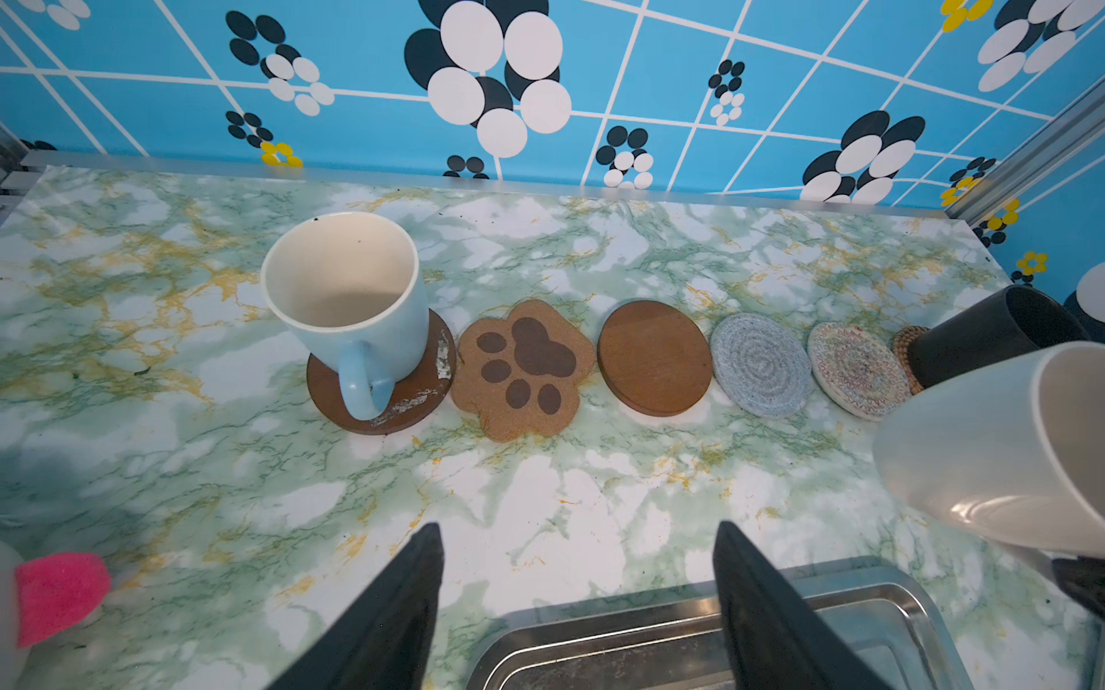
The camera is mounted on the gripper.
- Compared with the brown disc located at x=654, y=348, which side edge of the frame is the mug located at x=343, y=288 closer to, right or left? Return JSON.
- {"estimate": "left"}
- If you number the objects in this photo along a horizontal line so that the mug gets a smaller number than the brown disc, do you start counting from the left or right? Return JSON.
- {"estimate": "left"}
